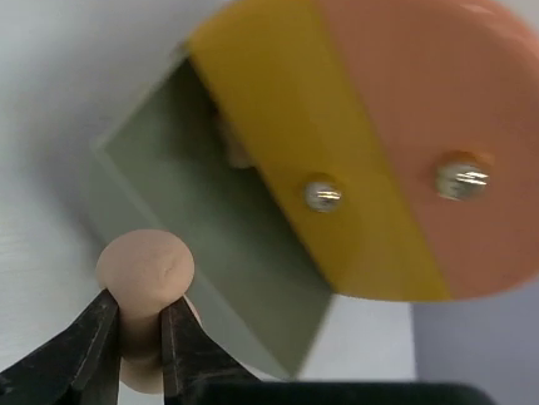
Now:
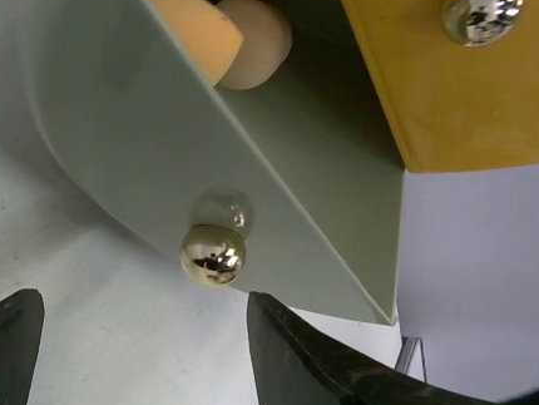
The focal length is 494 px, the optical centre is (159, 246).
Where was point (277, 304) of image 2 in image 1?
on the gripper
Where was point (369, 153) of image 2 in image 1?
[313, 275]
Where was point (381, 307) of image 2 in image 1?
[278, 367]
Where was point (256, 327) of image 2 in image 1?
on the gripper
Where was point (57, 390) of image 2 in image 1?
hidden
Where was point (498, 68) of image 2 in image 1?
[355, 229]
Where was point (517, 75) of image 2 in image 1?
[367, 236]
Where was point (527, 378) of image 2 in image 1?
out of view
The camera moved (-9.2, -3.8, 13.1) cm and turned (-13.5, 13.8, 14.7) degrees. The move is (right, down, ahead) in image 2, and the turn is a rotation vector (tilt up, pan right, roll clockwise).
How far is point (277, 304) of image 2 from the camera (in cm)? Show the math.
Match in image 1: it moves with the camera, so can't triangulate
Estimated depth ≈ 12.9 cm
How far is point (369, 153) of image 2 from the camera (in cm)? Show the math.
Match in image 1: (313, 275)
Lens distortion: small
Without the rotation = (313, 275) rotated by (13.5, -13.8, -14.7) degrees = (179, 135)
Disparity in x = 179 − 369 = -190 px
Pixels from centre = 179 − 159 = 20 px
Depth = (focal length × move right − pixels from centre × move ahead) / disparity = (494 × (-9.2) − 20 × 13.1) / (-190) = (-4544.8 − 262) / (-190) = -4806.8 / (-190) = 25.3 cm
